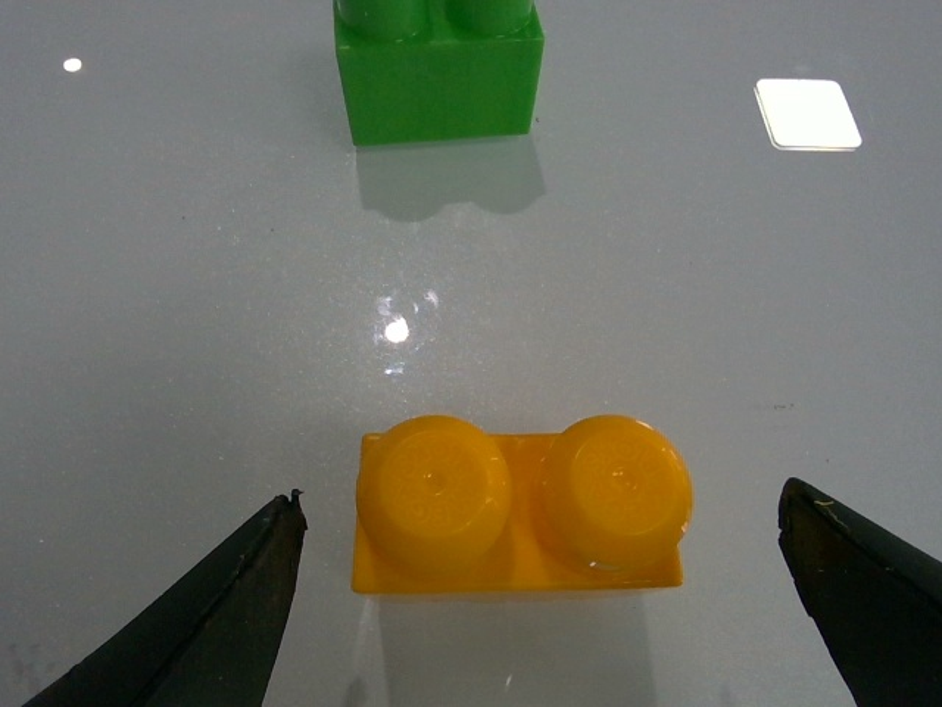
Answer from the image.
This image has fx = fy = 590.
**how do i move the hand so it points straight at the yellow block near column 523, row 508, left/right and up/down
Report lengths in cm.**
0.0 cm to the right, then 0.7 cm down

